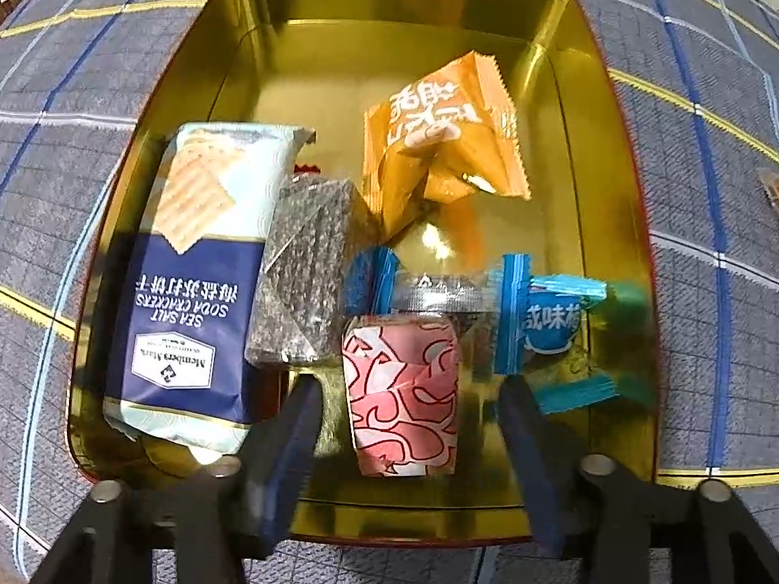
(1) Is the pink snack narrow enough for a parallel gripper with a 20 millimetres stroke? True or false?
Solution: false
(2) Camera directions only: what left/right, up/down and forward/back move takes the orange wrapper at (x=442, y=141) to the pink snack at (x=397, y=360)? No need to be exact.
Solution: left 14 millimetres / down 68 millimetres / back 24 millimetres
